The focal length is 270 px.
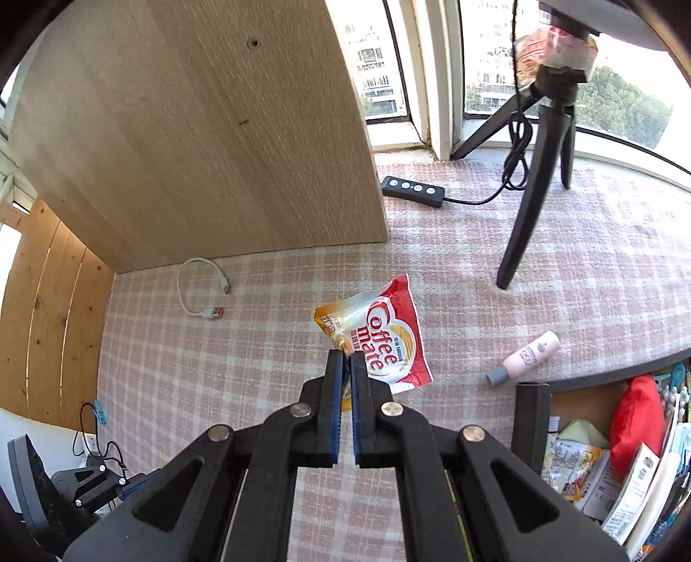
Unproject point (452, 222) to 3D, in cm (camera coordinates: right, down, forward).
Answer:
(9.4, -5.8, 21.7)

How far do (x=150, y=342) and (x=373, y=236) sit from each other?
1.010ft

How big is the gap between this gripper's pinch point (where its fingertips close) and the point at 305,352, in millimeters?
94

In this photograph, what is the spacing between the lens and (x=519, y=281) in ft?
0.604

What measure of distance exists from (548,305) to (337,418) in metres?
0.193

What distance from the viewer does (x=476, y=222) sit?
0.693 feet

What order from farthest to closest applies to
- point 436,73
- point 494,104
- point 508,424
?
point 494,104 > point 436,73 > point 508,424

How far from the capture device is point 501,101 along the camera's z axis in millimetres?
232

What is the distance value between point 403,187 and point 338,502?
0.929 ft

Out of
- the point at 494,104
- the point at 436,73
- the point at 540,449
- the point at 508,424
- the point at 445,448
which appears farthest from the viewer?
the point at 494,104

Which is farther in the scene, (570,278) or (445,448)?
(570,278)

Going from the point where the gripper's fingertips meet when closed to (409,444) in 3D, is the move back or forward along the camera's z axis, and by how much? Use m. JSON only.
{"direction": "back", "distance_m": 0.069}

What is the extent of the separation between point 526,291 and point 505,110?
0.150 m

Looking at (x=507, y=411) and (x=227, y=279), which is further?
(x=227, y=279)

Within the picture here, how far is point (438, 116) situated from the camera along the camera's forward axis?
0.784 ft

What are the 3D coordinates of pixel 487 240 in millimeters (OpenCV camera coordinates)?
(121, -41, 203)

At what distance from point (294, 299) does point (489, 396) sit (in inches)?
7.13

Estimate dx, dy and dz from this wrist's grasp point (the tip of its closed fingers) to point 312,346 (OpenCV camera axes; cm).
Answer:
(-2.9, 1.1, 8.7)

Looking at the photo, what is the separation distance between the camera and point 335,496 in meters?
0.166

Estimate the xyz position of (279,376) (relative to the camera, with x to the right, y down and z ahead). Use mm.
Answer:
(-57, 75, 214)

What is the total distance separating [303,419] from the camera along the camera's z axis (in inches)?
2.85

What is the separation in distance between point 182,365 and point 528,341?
337 millimetres

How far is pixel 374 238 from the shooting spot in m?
0.226

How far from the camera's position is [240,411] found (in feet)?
0.697

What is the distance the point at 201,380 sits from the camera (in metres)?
0.235

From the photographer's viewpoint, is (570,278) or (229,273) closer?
(570,278)

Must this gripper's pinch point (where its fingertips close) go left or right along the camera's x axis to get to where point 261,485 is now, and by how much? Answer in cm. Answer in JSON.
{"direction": "left", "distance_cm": 2.0}
